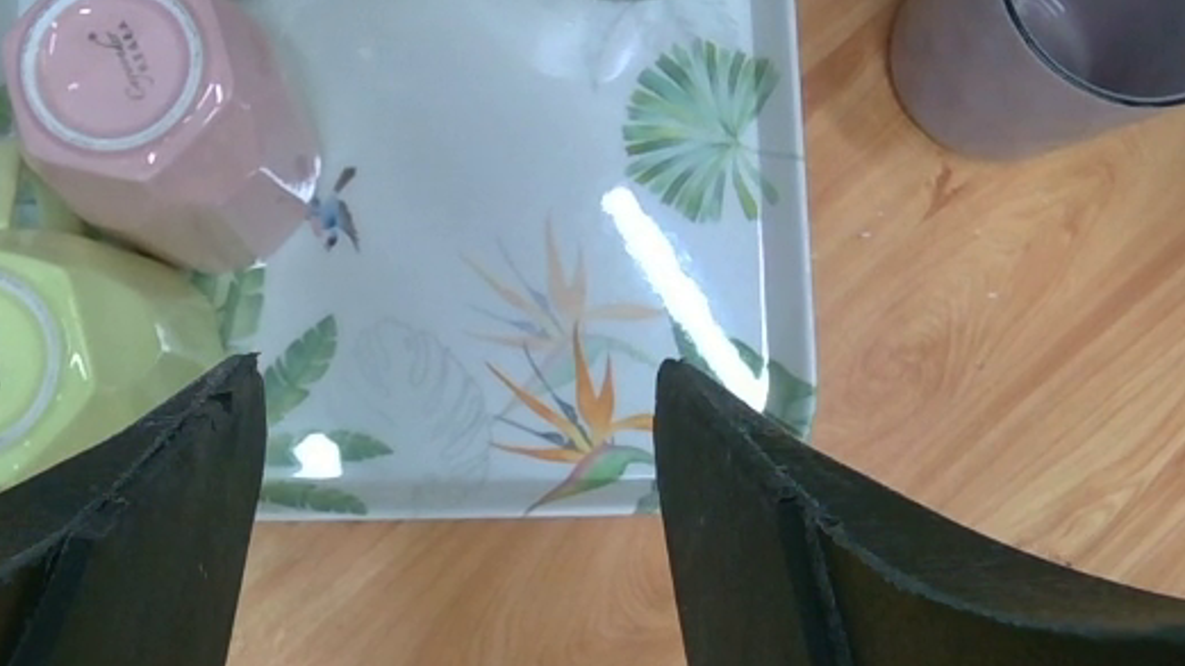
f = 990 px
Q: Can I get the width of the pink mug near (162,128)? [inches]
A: 2.9 inches
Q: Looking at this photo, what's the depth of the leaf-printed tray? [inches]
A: 14.5 inches
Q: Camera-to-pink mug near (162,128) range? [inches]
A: 10.1 inches
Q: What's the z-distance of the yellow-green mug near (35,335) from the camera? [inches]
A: 9.7 inches
